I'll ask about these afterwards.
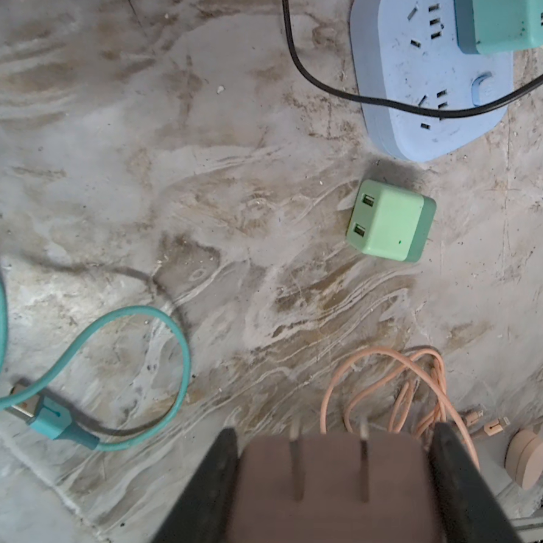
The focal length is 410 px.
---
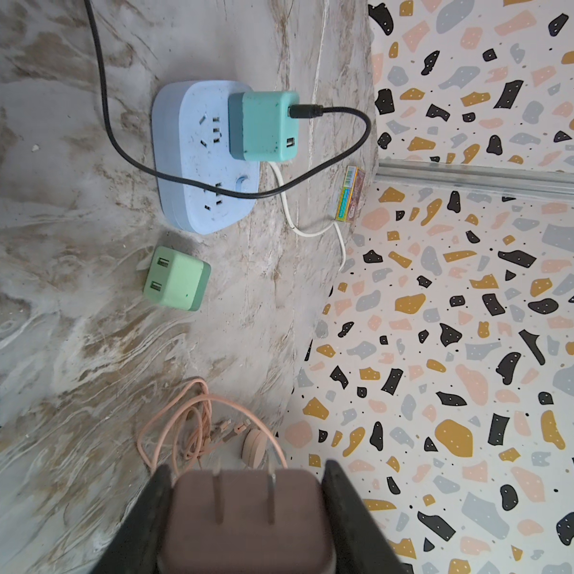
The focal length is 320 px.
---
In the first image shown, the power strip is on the right.
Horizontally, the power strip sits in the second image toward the left.
